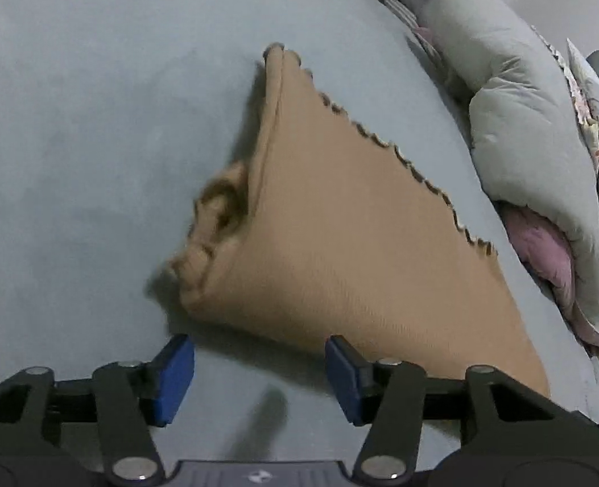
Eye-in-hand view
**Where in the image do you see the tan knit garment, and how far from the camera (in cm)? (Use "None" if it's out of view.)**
(x=342, y=244), 20.1 cm

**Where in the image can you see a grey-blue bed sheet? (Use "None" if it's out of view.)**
(x=14, y=135)

